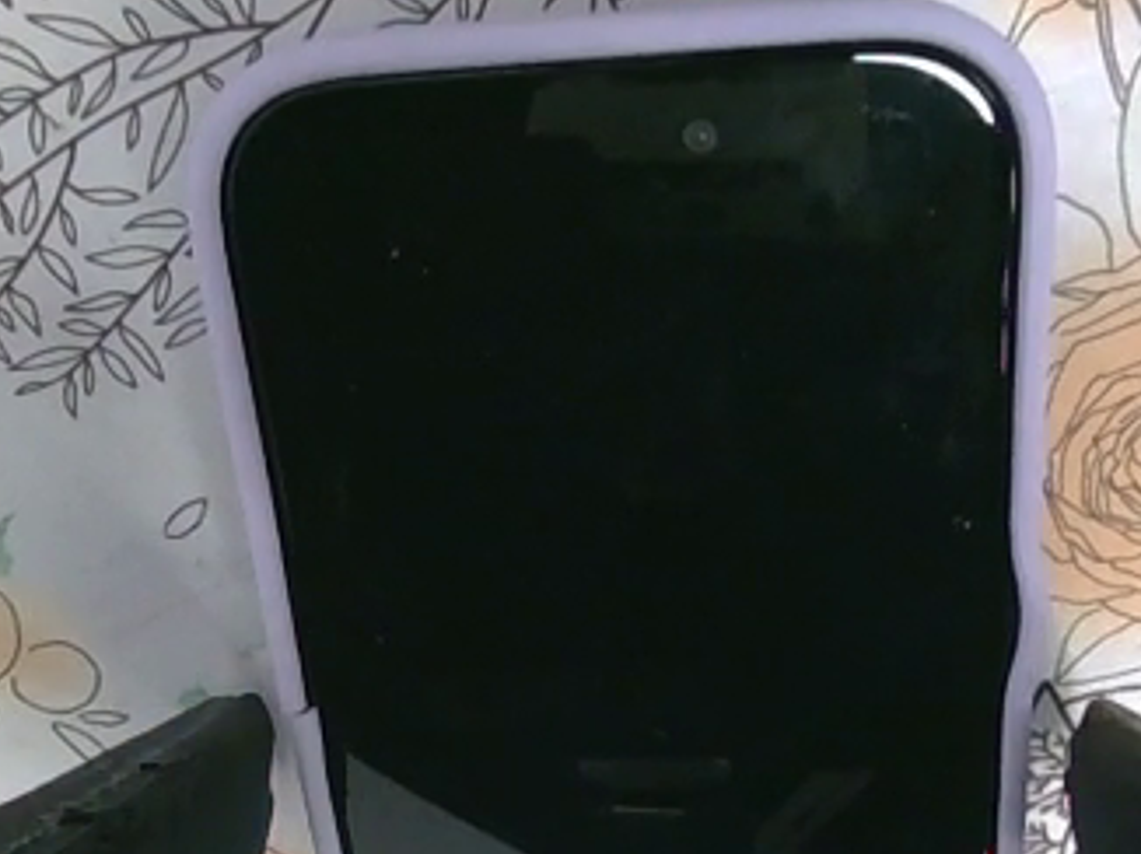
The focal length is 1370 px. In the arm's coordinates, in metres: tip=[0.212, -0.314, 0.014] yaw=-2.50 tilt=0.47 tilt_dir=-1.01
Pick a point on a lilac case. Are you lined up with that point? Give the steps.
Lilac case: pixel (1041, 400)
Where the gripper would land: (659, 725)
Offset right in the image ~ 0.035 m
Offset up in the image ~ 0.039 m
Image right, in the arm's axes = (cos(yaw), sin(yaw)) = (cos(-2.50), sin(-2.50)) = (-0.801, -0.598)
Image up, in the arm's axes = (-sin(yaw), cos(yaw)) = (0.598, -0.801)
Move = offset right * image right + offset up * image up = 0.035 * (-0.801, -0.598) + 0.039 * (0.598, -0.801) = (-0.005, -0.052) m
Goal = tip + move = (0.212, -0.314) + (-0.005, -0.052) = (0.207, -0.366) m
Length of the move = sqrt((-0.005)**2 + (-0.052)**2) = 0.052 m
Lined up (within 0.02 m)? 0.052 >= 0.02, so no
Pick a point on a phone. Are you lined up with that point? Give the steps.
Phone: pixel (638, 642)
Where the gripper would land: (659, 725)
Offset right in the image ~ -0.003 m
Offset up in the image ~ 0.014 m
Image right, in the arm's axes = (cos(yaw), sin(yaw)) = (cos(-2.50), sin(-2.50)) = (-0.801, -0.598)
Image up, in the arm's axes = (-sin(yaw), cos(yaw)) = (0.598, -0.801)
Move = offset right * image right + offset up * image up = -0.003 * (-0.801, -0.598) + 0.014 * (0.598, -0.801) = (0.011, -0.009) m
Goal = tip + move = (0.212, -0.314) + (0.011, -0.009) = (0.223, -0.323) m
Length of the move = sqrt(0.011**2 + (-0.009)**2) = 0.014 m
Lined up (within 0.02 m)? 0.014 < 0.02, so yes
